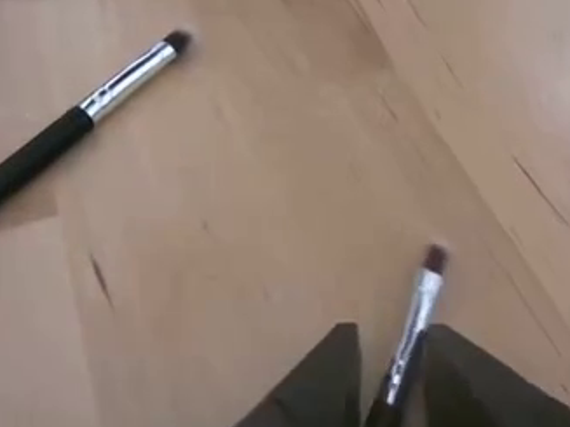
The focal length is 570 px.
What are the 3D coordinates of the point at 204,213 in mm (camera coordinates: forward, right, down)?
(102, -14, 0)

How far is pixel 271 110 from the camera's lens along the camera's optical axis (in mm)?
115

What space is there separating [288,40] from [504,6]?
0.054 m

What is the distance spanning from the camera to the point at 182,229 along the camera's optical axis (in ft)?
0.330

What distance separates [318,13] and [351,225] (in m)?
0.055

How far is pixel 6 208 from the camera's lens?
0.338ft

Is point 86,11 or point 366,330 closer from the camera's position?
point 366,330

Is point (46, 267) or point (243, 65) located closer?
point (46, 267)

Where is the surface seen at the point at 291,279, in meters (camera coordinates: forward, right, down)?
(0.096, 0.001, 0.011)

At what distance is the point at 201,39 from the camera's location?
125 mm

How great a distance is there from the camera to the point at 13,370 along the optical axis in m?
0.086

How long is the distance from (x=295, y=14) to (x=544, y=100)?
5.8 centimetres

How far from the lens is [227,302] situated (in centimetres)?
9.4

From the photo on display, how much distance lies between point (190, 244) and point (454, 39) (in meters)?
0.076

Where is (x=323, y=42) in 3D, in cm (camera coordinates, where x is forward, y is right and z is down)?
(12.6, 0.9, -3.7)

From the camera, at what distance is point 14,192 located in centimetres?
10.5

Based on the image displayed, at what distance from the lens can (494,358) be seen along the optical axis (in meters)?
0.087

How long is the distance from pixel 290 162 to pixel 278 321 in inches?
1.25

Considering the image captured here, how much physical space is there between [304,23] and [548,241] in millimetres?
70

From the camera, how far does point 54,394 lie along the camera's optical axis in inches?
3.33

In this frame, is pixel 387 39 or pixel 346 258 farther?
pixel 387 39
